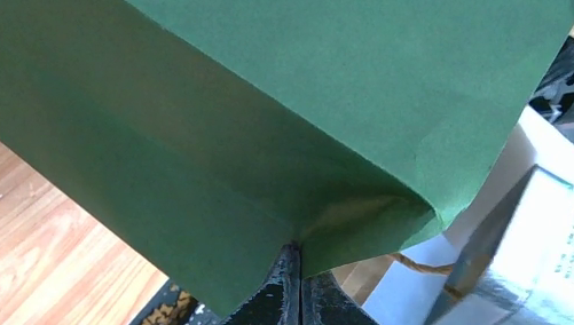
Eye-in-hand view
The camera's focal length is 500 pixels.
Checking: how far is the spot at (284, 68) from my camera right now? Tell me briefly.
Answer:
10.4 cm.
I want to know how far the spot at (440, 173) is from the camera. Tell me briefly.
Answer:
Around 9.9 cm.
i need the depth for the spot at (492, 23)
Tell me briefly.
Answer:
I'd estimate 10.8 cm.
